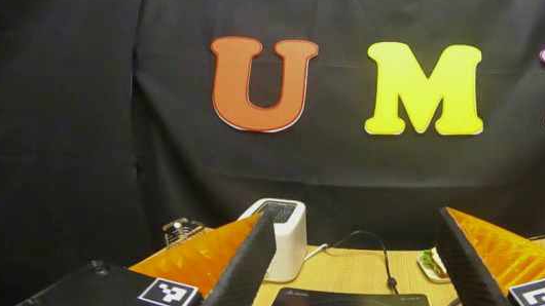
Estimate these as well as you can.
Depth-wise, of the surface at 479,197 and the surface at 160,34, the nearer is the surface at 479,197.
The camera's distance to the surface at 238,124 comes out to 93.2 cm.
In this image, the depth of the surface at 87,59 is roughly 78.3 cm.
The surface at 200,107 lies at roughly 94.3 cm from the camera.
The surface at 540,148 appears at a camera distance of 71.9 cm.
